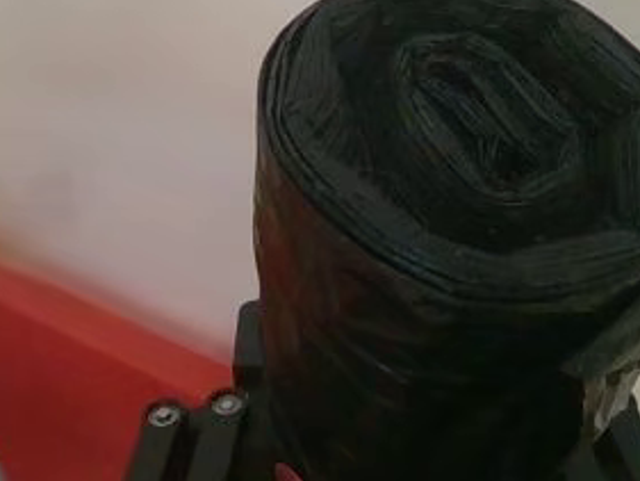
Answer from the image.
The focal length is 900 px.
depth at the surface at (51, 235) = 34.9 cm
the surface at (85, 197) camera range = 32.6 cm
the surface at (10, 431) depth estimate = 33.7 cm
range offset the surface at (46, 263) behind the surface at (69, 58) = 6.3 cm
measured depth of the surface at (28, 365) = 32.0 cm
